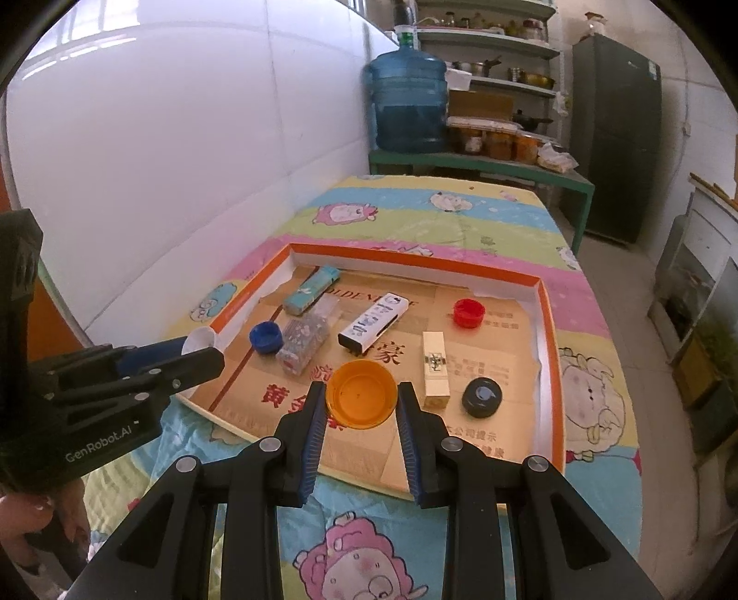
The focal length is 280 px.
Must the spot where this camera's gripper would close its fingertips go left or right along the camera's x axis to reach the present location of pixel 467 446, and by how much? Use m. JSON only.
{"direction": "right", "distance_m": 0.031}

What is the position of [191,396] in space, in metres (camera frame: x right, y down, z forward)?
(-0.157, 0.074, 0.218)

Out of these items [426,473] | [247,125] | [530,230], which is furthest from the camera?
[530,230]

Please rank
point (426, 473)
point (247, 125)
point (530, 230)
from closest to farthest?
point (426, 473)
point (247, 125)
point (530, 230)

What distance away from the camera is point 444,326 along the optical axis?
25.8 centimetres

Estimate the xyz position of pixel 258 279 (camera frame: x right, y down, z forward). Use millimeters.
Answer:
(-116, -40, 301)

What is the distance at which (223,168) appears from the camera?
0.333 meters

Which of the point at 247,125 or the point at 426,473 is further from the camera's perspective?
the point at 247,125

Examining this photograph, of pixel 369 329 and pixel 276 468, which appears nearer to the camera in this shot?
pixel 276 468

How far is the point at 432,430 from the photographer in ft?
0.287

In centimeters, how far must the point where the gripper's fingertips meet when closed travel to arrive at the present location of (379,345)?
11.8

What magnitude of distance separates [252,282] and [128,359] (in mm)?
175

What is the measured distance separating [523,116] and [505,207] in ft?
5.542

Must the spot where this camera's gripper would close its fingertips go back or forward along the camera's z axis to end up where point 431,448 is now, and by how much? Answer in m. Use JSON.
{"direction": "back", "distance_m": 0.051}

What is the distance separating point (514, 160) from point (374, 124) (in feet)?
1.721

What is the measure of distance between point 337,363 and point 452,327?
0.362ft

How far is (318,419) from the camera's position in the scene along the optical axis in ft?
0.328

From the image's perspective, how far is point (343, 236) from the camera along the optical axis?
0.414 meters

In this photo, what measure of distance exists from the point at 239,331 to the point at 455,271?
0.235m

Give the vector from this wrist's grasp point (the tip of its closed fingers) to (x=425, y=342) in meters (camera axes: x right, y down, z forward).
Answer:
(0.047, -0.015, 0.092)

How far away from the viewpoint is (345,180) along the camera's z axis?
2.208ft

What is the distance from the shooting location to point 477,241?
381 millimetres

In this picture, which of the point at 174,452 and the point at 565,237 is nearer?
the point at 174,452

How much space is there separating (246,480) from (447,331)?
22.2 centimetres

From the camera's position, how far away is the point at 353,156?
0.761m

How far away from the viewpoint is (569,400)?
186 mm

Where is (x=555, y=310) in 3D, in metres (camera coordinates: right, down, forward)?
(0.214, -0.006, 0.266)
